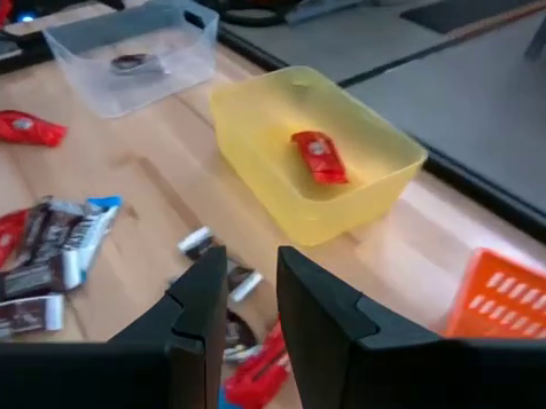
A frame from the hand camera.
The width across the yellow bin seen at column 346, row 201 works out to 20 centimetres.
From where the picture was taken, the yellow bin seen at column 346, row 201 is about 28 centimetres away.
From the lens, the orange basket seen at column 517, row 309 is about 25 centimetres away.
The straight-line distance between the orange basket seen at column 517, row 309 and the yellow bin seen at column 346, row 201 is 14 centimetres.
